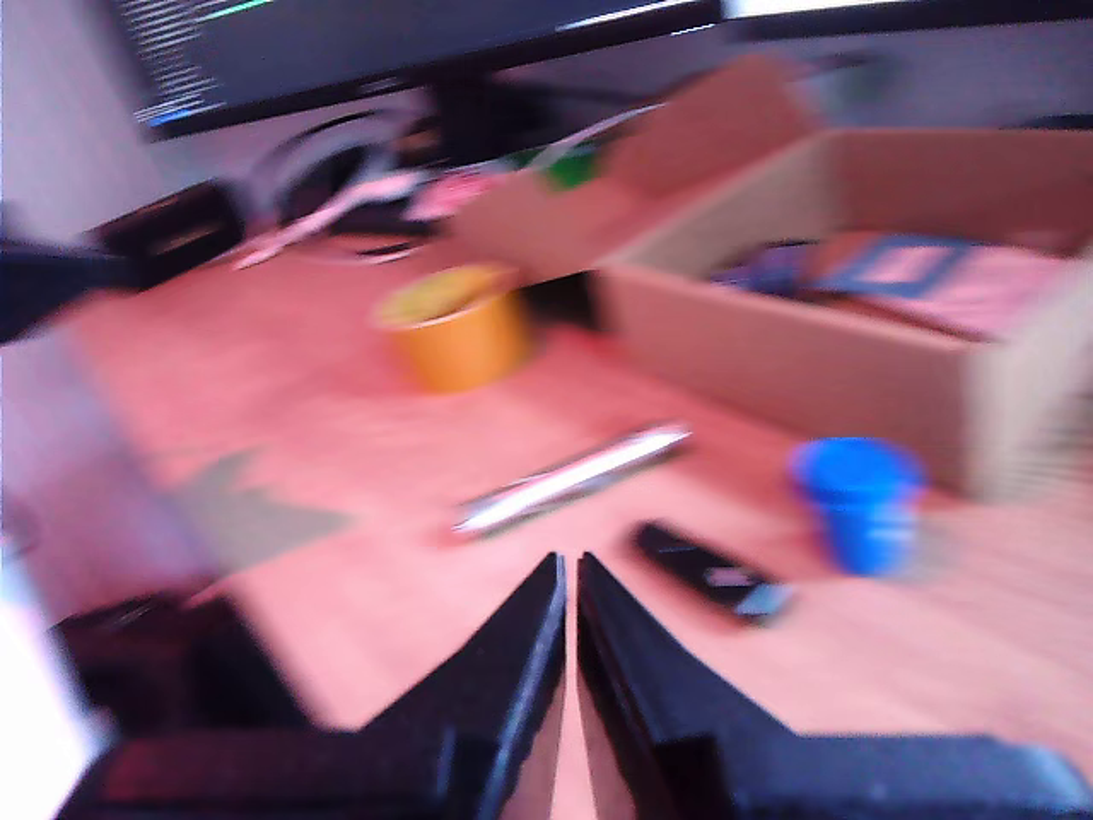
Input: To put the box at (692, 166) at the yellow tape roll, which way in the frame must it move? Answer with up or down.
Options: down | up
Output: down
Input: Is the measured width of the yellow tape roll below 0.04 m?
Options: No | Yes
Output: No
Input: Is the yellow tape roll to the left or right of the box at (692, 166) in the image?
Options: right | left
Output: left
